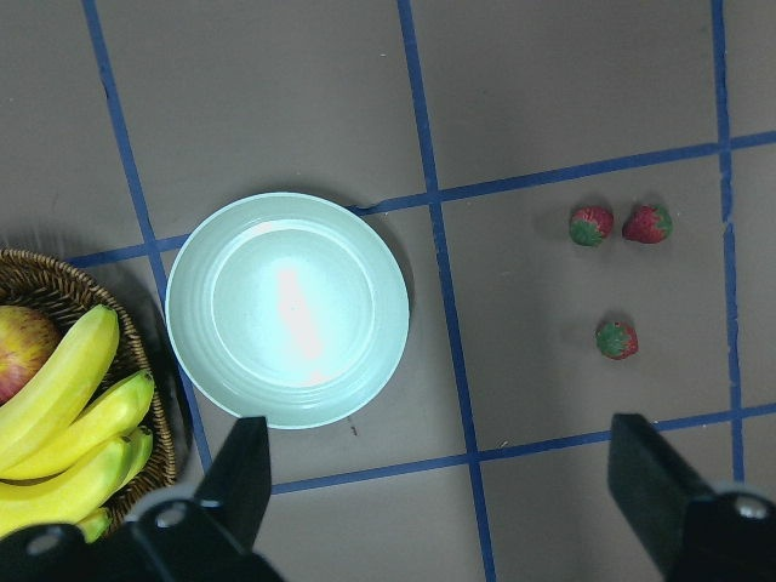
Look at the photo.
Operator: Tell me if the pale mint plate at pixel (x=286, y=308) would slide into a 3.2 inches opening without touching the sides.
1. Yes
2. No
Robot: 2. No
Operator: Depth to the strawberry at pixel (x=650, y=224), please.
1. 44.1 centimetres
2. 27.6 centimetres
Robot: 1. 44.1 centimetres
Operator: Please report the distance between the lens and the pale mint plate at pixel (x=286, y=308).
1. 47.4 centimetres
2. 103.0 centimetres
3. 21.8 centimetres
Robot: 1. 47.4 centimetres
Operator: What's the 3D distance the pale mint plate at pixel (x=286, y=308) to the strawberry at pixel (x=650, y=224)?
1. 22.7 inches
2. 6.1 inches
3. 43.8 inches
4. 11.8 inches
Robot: 4. 11.8 inches
